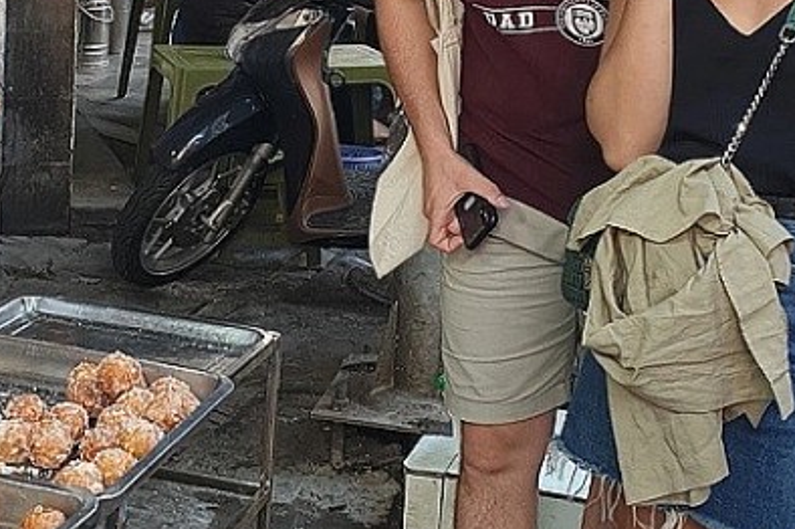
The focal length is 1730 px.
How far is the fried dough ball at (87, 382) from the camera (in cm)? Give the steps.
Edge pixels: (89, 360), (89, 412)
True size ≈ 7.2 cm
Apparent size = 412 - 360 = 52 px
Distance = focal length × true size / apparent size = 1730 × 7.2 / 52 = 239.5 cm
